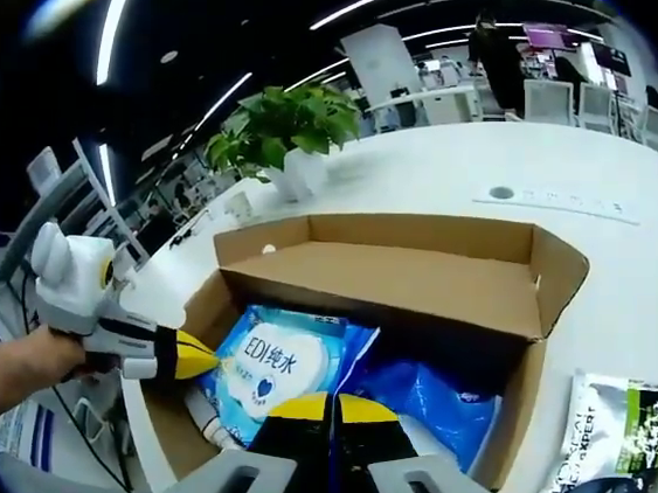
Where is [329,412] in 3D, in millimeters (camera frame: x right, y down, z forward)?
(0, 64, 80)

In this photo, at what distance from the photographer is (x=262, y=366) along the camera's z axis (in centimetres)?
16.4

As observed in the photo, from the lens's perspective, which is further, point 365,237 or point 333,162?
point 333,162

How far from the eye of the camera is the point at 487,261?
199mm

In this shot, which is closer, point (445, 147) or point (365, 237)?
point (365, 237)

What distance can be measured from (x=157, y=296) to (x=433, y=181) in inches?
29.90

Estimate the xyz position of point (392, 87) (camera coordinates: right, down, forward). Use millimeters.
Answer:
(1311, -3470, 4392)

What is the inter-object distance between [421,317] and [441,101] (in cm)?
307.5

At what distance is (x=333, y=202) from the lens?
1.688 feet

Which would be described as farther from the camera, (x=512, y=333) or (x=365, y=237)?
(x=365, y=237)

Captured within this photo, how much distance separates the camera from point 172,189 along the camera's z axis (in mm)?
5164

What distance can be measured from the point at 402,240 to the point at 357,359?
17.9 centimetres

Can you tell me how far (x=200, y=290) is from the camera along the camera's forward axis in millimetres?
242

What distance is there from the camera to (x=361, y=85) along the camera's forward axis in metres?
4.709

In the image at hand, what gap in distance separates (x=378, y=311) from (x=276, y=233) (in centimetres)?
22.5

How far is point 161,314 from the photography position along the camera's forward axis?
466 mm

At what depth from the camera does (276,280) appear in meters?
0.190
